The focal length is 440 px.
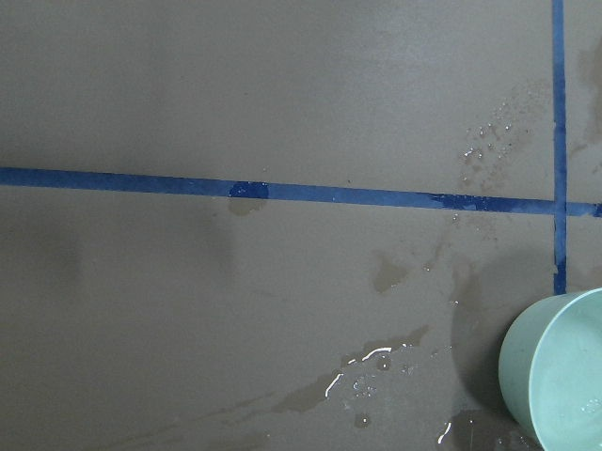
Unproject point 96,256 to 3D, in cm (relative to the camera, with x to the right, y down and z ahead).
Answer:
(-11.4, 1.6, 24.3)

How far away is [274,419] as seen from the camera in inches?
10.27

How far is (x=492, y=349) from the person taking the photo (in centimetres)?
29.3

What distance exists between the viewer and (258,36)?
0.874 ft

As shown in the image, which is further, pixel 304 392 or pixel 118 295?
pixel 304 392

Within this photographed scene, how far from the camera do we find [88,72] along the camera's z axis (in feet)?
0.805

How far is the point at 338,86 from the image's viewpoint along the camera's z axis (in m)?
0.276

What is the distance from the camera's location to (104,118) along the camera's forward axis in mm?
246

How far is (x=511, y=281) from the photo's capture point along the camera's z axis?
0.977 ft

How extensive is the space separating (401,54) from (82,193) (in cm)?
21.4

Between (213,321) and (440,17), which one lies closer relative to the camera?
(213,321)

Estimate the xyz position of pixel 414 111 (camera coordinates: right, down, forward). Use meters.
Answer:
(0.074, -0.077, 0.287)

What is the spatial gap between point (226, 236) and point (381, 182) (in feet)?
0.341

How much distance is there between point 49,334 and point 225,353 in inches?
3.76

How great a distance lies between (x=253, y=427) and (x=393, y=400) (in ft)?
0.292

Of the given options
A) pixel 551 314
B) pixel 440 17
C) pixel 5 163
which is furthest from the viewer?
pixel 440 17

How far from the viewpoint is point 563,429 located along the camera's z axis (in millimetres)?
283

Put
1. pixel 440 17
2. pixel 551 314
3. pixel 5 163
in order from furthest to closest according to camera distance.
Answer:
1. pixel 440 17
2. pixel 551 314
3. pixel 5 163

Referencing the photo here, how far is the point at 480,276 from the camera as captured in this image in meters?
0.293

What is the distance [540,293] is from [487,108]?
0.133 m

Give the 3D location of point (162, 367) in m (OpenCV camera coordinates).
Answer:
(-0.079, 0.080, 0.249)

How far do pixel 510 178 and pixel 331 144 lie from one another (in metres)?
0.129

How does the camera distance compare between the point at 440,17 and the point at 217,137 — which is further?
the point at 440,17
